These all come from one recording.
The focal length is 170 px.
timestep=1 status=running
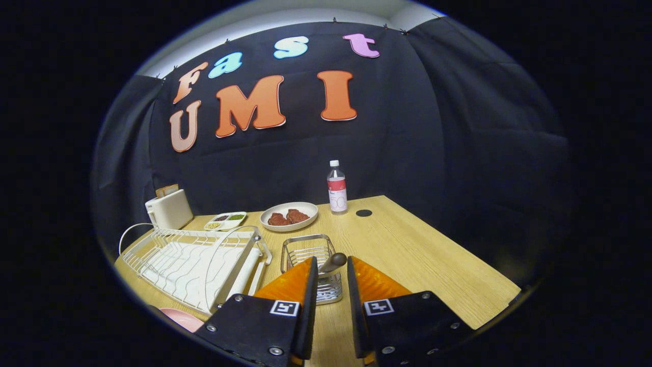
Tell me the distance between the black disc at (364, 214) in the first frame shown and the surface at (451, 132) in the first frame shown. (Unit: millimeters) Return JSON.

{"value_mm": 592}

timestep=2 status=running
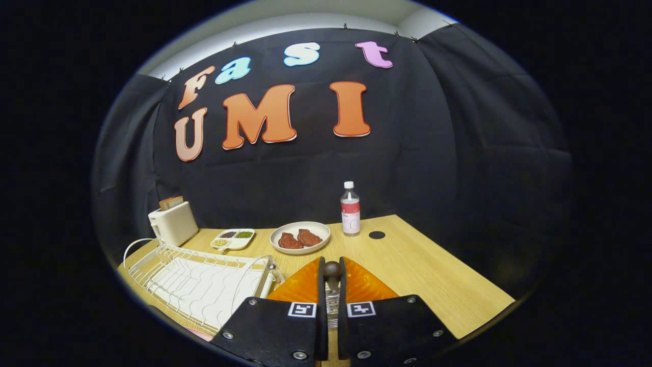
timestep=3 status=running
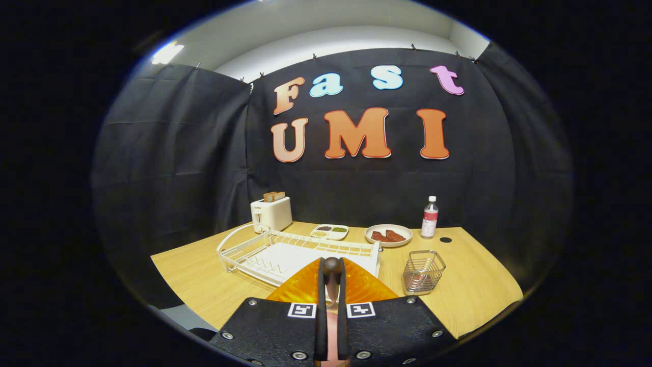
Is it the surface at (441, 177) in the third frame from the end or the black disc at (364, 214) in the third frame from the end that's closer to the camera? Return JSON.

{"value": "black disc at (364, 214) in the third frame from the end"}

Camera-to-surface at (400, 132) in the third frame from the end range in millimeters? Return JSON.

{"value_mm": 648}

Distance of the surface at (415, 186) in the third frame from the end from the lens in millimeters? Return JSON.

{"value_mm": 718}

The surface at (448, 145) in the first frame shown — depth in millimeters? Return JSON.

{"value_mm": 607}

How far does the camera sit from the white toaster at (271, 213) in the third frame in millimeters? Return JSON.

{"value_mm": 658}

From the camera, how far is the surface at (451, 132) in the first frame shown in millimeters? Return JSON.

{"value_mm": 567}

